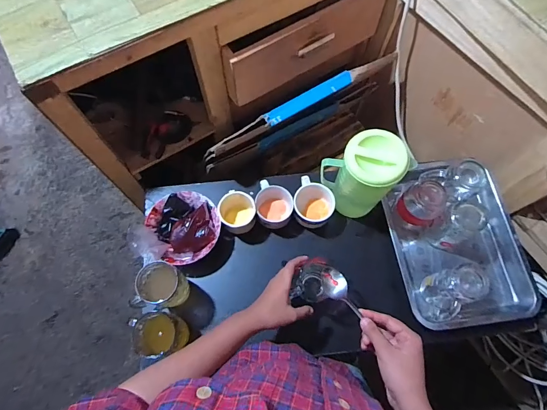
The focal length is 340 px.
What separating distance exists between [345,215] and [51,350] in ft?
4.599

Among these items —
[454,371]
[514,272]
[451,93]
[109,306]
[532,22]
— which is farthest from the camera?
[454,371]

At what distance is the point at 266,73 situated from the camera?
2.476ft

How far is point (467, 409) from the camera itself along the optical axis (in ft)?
4.946

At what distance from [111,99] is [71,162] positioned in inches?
36.75

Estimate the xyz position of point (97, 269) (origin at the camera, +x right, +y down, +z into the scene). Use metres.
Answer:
(-0.781, 0.287, 1.496)

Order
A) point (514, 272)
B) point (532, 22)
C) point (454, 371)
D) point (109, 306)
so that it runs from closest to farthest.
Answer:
point (532, 22), point (514, 272), point (109, 306), point (454, 371)

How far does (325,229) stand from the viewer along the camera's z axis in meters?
0.761

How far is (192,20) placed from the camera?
0.592 metres

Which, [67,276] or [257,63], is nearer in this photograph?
[257,63]

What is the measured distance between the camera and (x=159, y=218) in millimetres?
723

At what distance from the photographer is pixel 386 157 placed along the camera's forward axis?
1.927 feet

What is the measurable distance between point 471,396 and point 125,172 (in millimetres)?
1699

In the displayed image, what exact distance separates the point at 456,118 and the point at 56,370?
1.709 metres

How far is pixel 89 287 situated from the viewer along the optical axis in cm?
147.9

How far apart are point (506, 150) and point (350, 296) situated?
1.619ft

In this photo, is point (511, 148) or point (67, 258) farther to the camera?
point (67, 258)

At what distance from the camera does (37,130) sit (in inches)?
67.56

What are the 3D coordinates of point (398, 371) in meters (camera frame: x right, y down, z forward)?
(0.159, 0.212, 0.430)

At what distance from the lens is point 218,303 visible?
0.706 metres

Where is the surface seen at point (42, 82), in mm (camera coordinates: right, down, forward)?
(-366, -195, 535)

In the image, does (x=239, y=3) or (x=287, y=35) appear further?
(x=287, y=35)

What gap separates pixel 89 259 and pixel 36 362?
45.7cm
